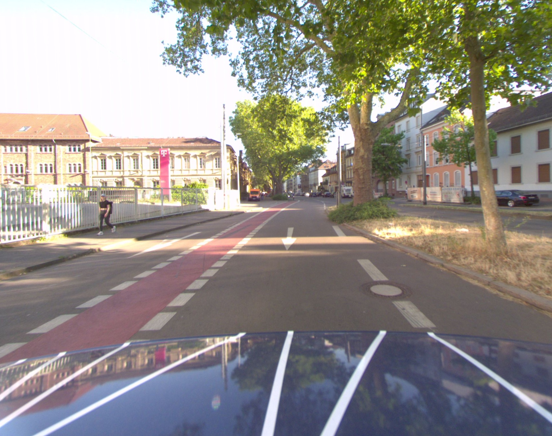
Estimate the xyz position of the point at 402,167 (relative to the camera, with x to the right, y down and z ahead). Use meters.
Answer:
(24.33, -9.63, 50.16)

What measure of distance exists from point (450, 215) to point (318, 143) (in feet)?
36.2

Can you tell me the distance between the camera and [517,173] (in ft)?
89.3

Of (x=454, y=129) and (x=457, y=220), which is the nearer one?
(x=457, y=220)

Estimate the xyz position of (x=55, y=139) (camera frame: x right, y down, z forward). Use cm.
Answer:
(-3757, -1362, 4791)

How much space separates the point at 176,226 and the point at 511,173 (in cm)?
3389

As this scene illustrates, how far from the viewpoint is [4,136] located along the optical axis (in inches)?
1880

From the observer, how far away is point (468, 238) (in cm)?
724

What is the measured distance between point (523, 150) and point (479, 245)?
98.9 ft

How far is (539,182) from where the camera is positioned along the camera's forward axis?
25063 millimetres

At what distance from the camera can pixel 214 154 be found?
49584 millimetres

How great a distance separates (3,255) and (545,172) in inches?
1485

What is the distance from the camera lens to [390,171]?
180ft

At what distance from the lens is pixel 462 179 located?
35132 millimetres

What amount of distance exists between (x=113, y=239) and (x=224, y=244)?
4.78 meters

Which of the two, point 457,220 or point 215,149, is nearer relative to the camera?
point 457,220

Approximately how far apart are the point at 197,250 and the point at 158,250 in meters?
1.45

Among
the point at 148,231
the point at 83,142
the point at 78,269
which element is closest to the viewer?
the point at 78,269

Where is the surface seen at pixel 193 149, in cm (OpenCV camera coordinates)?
(-1479, -1247, 4954)

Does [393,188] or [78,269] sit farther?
[393,188]

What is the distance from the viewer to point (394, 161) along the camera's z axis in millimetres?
44459

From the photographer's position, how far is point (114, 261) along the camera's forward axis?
26.3 ft

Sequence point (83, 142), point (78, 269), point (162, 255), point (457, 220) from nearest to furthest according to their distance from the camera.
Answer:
point (78, 269) → point (162, 255) → point (457, 220) → point (83, 142)
